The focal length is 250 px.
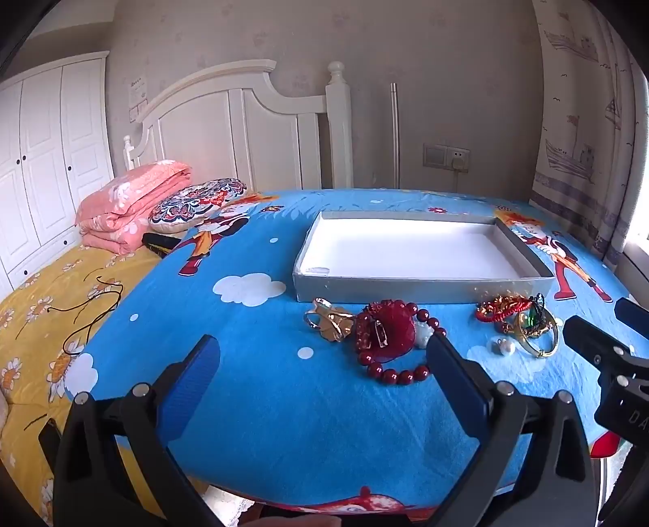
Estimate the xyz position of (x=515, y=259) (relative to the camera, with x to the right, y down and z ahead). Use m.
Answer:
(0.265, -0.011, 0.271)

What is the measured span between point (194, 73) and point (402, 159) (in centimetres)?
100.9

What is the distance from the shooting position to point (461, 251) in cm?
29.8

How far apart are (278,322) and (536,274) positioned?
0.999 feet

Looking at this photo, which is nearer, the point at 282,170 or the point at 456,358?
the point at 456,358

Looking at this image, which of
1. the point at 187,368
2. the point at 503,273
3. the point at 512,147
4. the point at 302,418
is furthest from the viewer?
the point at 512,147

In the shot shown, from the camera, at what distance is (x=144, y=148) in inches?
44.68

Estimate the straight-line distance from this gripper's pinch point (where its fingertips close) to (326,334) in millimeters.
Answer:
74

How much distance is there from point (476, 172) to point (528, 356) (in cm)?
80.7

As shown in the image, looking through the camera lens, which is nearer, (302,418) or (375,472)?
(375,472)

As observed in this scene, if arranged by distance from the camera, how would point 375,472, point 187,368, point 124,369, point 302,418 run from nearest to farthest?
point 187,368 → point 375,472 → point 302,418 → point 124,369

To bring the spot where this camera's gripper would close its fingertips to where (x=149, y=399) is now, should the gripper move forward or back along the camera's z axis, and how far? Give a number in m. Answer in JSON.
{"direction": "back", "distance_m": 0.073}

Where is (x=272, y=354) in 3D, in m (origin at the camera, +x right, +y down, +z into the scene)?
(-0.042, 0.071, 0.192)

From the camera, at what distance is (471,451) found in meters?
0.10

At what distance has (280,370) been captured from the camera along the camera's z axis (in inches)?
6.98

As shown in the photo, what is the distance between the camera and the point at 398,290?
8.61 inches

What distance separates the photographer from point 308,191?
54.2 centimetres

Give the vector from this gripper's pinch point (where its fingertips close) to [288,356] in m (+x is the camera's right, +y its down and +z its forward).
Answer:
(-0.028, 0.036, 0.058)

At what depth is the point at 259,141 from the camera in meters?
0.91

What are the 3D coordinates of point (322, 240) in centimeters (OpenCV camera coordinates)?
(-0.2, -3.6, 33.8)

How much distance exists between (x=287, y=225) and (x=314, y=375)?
0.29m

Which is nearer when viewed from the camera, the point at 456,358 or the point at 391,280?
the point at 456,358

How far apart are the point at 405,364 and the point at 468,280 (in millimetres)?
99

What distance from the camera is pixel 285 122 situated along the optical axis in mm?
834

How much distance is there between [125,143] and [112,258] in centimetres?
103.9

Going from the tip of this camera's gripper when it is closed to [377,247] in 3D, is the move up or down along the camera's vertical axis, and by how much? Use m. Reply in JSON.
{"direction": "up", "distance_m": 0.059}

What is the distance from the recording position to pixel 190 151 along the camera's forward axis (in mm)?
1035
